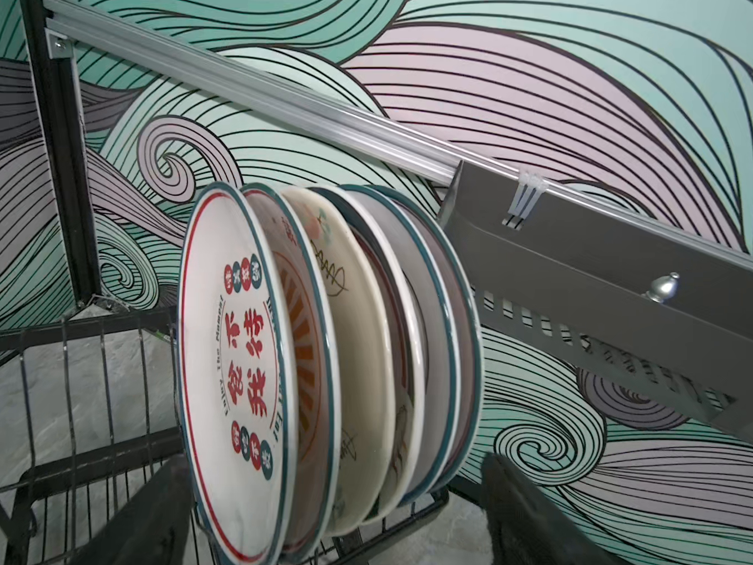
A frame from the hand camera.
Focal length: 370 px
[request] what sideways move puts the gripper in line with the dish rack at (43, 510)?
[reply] 0.292 meters left
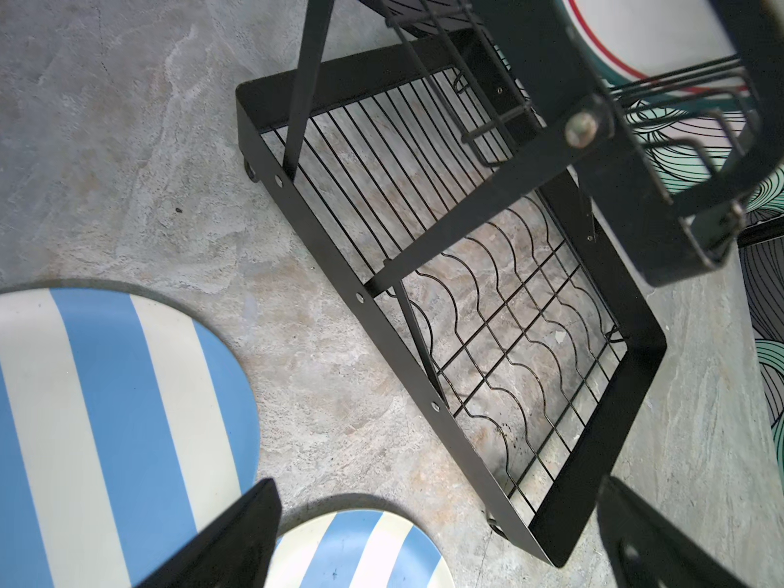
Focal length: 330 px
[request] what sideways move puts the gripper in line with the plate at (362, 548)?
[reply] 0.060 meters left
